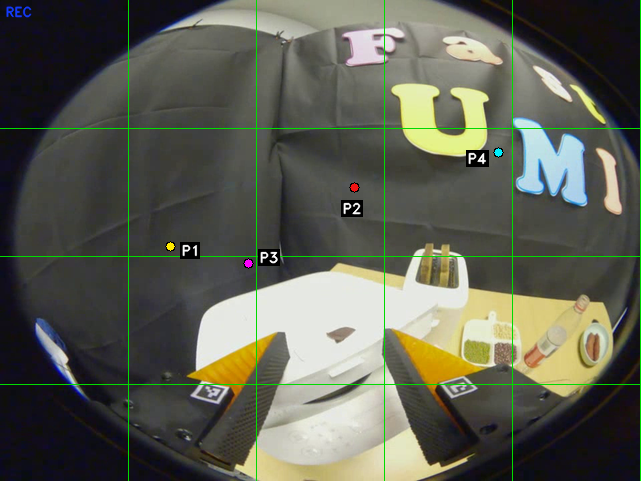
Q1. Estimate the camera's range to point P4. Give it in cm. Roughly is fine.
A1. 43

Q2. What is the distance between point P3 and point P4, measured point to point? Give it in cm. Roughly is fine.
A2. 105

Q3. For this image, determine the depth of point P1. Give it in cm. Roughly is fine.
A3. 60

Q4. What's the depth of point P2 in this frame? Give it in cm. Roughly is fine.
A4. 74

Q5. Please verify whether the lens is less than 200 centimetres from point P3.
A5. yes

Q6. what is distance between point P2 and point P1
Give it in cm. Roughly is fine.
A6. 69

